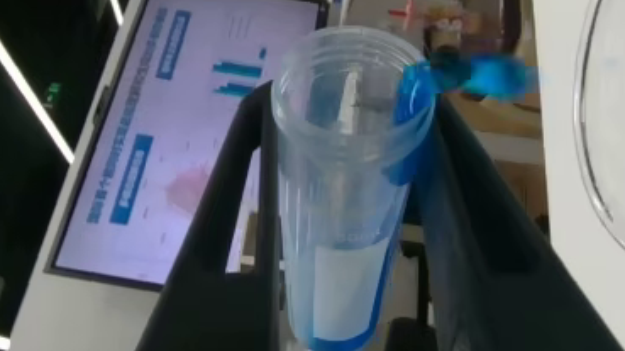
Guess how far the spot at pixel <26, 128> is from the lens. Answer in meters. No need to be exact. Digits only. 4.29
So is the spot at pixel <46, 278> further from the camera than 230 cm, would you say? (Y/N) Y
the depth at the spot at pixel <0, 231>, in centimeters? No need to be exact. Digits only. 421
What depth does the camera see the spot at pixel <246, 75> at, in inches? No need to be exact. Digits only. 122
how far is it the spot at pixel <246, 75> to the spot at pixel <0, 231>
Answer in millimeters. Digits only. 2530
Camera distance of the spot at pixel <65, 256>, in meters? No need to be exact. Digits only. 2.85
